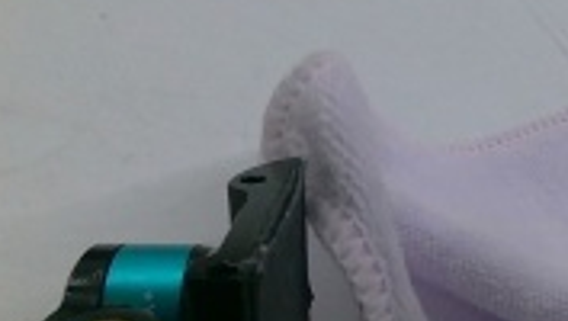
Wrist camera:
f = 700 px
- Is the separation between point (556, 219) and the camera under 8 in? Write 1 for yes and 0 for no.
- 1
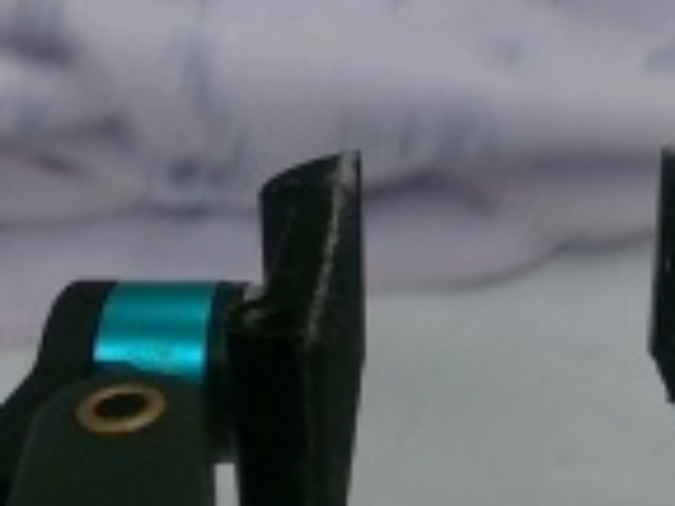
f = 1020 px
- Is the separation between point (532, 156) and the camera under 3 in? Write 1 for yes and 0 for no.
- 0
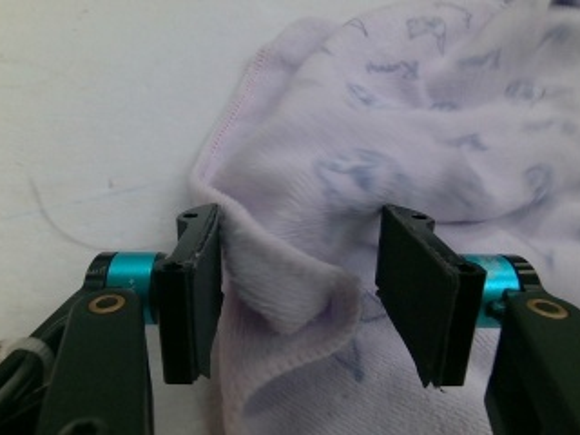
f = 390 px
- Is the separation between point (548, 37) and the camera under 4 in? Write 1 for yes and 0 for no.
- 0
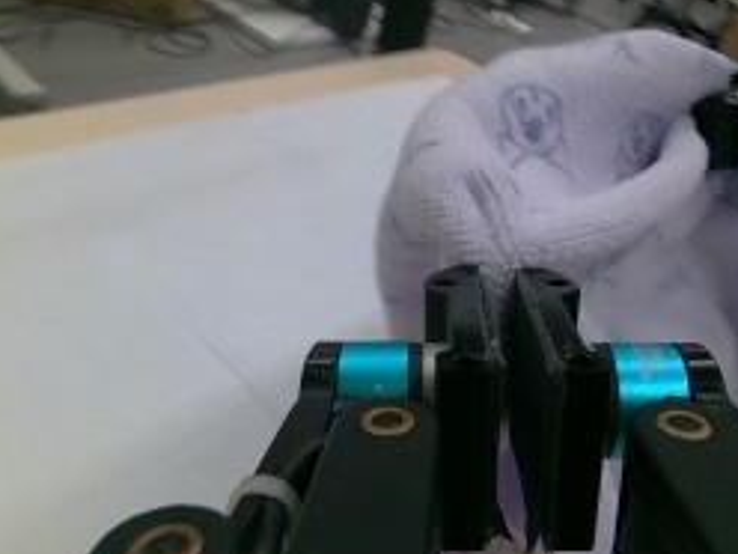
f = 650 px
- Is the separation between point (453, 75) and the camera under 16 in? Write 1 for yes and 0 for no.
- 0
